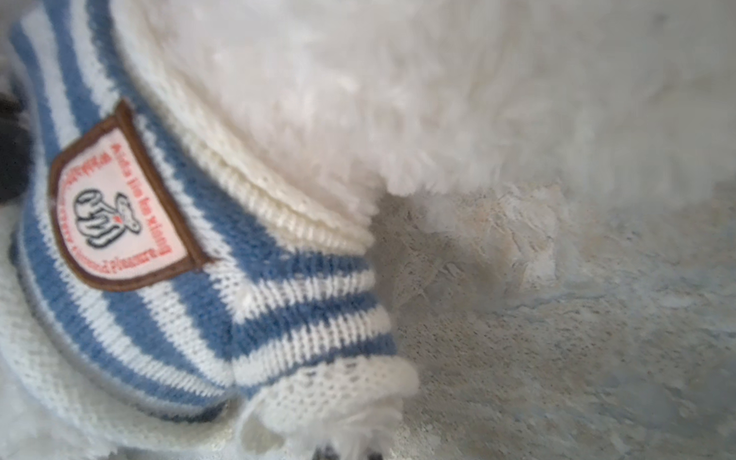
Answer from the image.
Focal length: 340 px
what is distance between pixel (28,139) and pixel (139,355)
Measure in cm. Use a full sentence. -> From pixel (28,139) to pixel (139,355) it is 6.2 cm.
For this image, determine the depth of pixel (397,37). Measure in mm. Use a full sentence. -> From the lens, pixel (397,37) is about 58 mm away.
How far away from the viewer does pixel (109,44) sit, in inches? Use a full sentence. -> Relative to the camera, pixel (109,44) sits at a depth of 2.5 in.
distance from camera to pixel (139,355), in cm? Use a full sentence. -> In this image, the depth of pixel (139,355) is roughly 7.6 cm.
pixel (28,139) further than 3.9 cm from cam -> Yes
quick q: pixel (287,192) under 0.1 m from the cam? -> Yes
